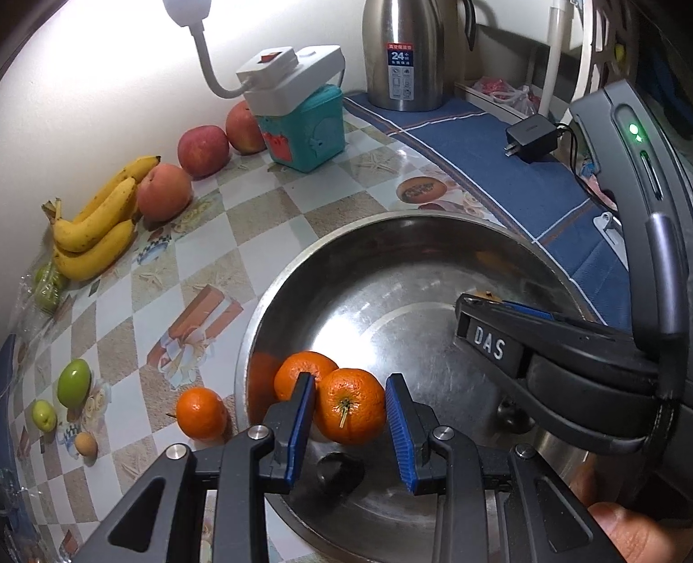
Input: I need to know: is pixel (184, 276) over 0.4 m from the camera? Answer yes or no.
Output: no
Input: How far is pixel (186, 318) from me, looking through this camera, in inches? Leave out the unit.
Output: 8.1
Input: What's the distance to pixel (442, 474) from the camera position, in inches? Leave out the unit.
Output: 2.3
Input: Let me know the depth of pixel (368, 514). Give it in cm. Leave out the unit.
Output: 11.7
